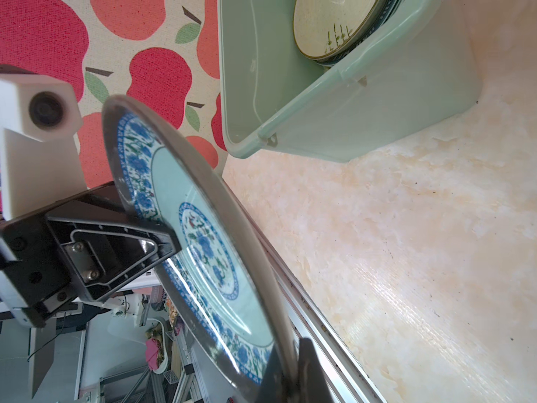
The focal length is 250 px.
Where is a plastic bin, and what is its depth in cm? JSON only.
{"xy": [407, 80], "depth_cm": 20.2}
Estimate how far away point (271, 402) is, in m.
0.06
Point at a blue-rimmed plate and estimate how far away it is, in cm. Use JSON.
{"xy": [218, 280], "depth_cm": 14.2}
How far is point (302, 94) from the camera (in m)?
0.20
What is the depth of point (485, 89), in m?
0.27
